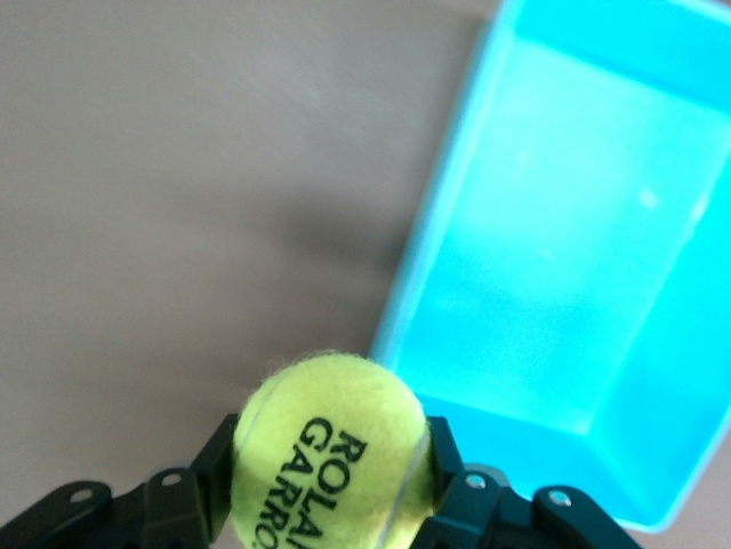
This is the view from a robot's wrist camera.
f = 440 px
Question: how far the spot at (x=145, y=319) from the tennis ball @ (x=331, y=452)
Measure in inches.
Answer: 11.7 in

Question: how far the spot at (x=299, y=167) from the spot at (x=482, y=387)
Measure in inches.
Answer: 9.8 in

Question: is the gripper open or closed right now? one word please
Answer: open

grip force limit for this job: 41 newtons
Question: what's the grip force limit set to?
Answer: 41 newtons

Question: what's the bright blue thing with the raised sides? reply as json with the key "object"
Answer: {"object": "plastic bin"}

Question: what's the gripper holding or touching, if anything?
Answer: it's holding a yellow-green tennis ball between its black fingers.

